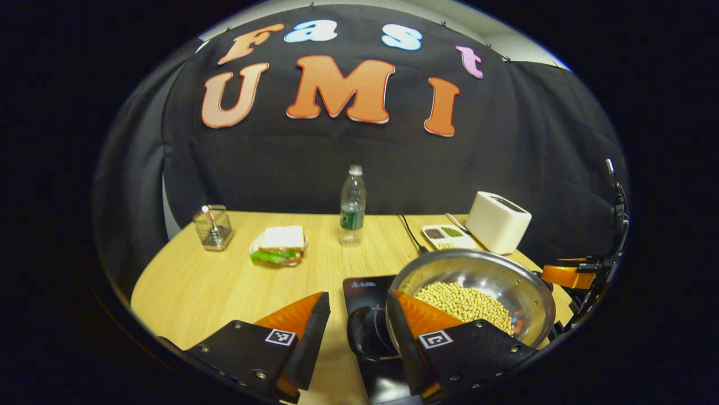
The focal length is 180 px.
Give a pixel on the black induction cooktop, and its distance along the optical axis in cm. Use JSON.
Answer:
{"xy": [363, 286], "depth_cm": 25.7}

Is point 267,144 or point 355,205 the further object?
point 267,144

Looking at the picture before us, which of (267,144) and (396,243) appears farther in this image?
(267,144)

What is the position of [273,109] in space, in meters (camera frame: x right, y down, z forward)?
(-0.303, -0.380, 0.494)

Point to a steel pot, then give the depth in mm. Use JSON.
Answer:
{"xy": [494, 276], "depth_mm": 220}

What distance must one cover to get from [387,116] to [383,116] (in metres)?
0.014

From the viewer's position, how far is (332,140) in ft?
1.902

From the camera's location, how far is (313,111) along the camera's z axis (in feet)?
1.707

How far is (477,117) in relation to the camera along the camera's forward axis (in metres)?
0.508

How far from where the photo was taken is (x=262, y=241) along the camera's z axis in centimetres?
36.5

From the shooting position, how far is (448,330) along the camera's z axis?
6.6 cm

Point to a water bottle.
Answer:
(352, 205)

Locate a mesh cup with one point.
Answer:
(213, 228)

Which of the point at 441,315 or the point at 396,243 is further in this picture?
the point at 396,243

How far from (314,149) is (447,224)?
555mm

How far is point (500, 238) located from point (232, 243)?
0.727 metres

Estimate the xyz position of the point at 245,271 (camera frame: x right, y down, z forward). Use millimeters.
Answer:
(-252, 164, 309)

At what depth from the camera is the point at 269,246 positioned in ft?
1.147

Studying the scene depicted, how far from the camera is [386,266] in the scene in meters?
0.380

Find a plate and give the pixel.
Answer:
(255, 246)

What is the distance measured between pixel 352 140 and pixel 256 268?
52.9cm

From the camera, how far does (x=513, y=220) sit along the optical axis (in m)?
0.333
